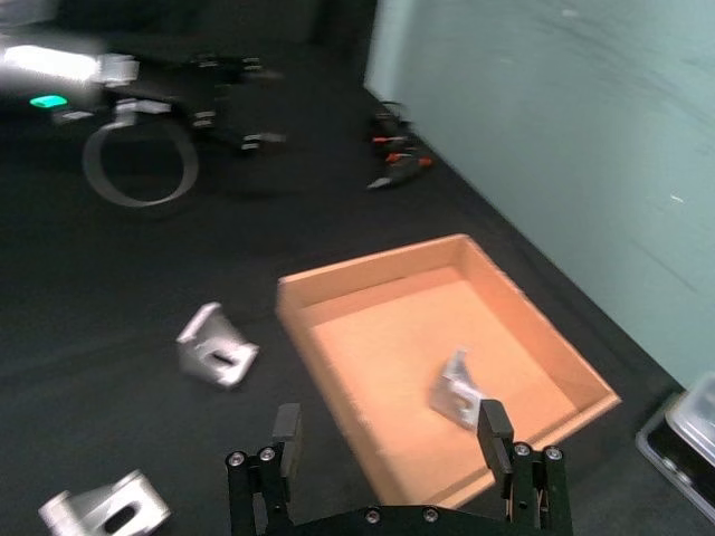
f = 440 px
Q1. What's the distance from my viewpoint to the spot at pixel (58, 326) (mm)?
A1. I'd say 318 millimetres.

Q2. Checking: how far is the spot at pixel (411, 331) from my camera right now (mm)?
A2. 394 millimetres or so.

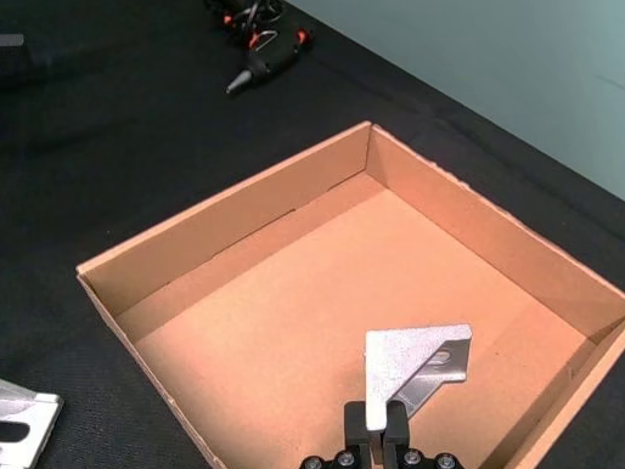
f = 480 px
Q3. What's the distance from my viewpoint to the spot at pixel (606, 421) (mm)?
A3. I'd say 232 millimetres.

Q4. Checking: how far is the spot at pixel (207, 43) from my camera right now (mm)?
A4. 467 millimetres or so.

